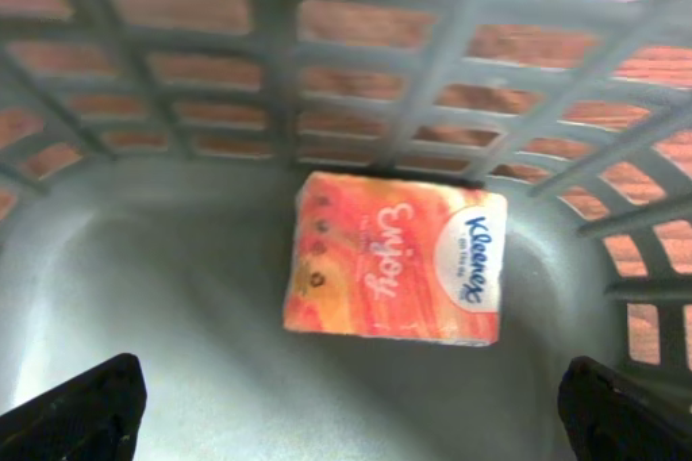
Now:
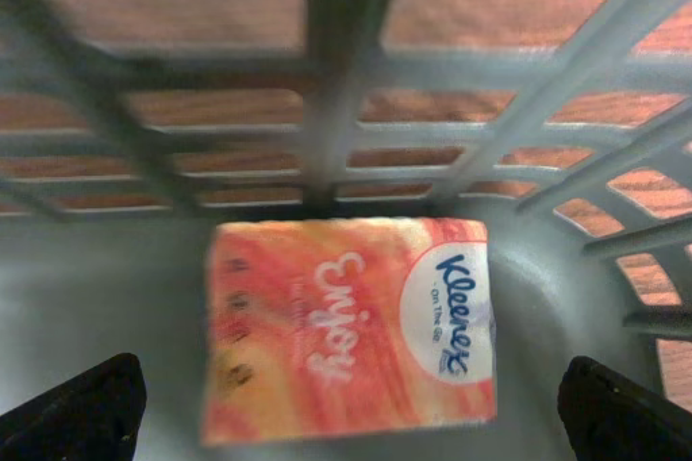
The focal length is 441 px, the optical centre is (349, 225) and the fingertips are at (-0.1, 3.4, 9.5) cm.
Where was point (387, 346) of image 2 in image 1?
[423, 276]
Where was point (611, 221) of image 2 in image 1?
[600, 206]
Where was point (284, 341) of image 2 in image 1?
[350, 260]
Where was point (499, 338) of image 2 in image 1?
[505, 291]
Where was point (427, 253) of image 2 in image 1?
[460, 212]
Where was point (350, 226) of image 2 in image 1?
[405, 185]
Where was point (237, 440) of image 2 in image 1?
[307, 327]
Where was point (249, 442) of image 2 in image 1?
[315, 330]
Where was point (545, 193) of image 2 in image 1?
[552, 180]
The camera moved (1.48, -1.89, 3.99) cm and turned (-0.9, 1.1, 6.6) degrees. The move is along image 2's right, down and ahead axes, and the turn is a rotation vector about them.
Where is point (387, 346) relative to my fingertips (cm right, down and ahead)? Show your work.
Match in image 1: (423, 276)
Lens distortion: small
Without the rotation = (423, 276) rotated by (0.9, -1.1, -6.6) degrees = (419, 261)
Disparity in y = 261 - 346 = -85 px
Pixels from centre = 261 - 225 = 36 px
Depth = (focal length * move down - pixels from centre * move ahead) / disparity = (441 * (-1.89) - 36 * 3.99) / (-85) = (-833.49 - 143.64) / (-85) = -977.13 / (-85) = 11.5 cm
Right of the camera = (x - centre x) * depth / focal length = (387 - 349) * 11.5 / 441 = 1.0 cm
Down from the camera = (y - centre y) * depth / focal length = (346 - 225) * 11.5 / 441 = 3.2 cm
From the fingertips = (right, down, depth) - fingertips = (1.0, 3.2, 11.5) - (-0.1, 3.4, 9.5) = (1.1, -0.2, 2.0) cm
Would the fingertips close on that exact spot? no
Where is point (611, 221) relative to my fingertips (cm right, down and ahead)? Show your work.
Match in image 1: (600, 206)
Lens distortion: small
Without the rotation = (600, 206) rotated by (0.9, -1.1, -6.6) degrees = (585, 171)
Disparity in y = 171 - 221 = -50 px
Pixels from centre = 171 - 225 = -54 px
Depth = (focal length * move down - pixels from centre * move ahead) / disparity = (441 * (-1.89) - (-54) * 3.99) / (-50) = (-833.49 - (-215.46)) / (-50) = -618.03 / (-50) = 12.4 cm
Right of the camera = (x - centre x) * depth / focal length = (611 - 349) * 12.4 / 441 = 7.4 cm
Down from the camera = (y - centre y) * depth / focal length = (221 - 225) * 12.4 / 441 = -0.1 cm
From the fingertips = (right, down, depth) - fingertips = (7.4, -0.1, 12.4) - (-0.1, 3.4, 9.5) = (7.5, -3.5, 2.9) cm
Would the fingertips close on that exact spot? no
